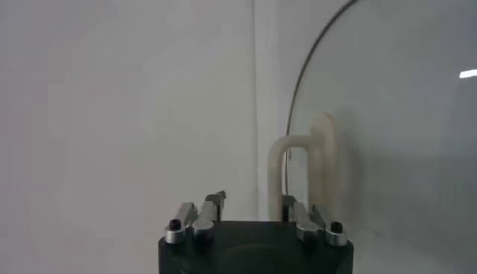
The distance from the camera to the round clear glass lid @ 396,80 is 153mm.
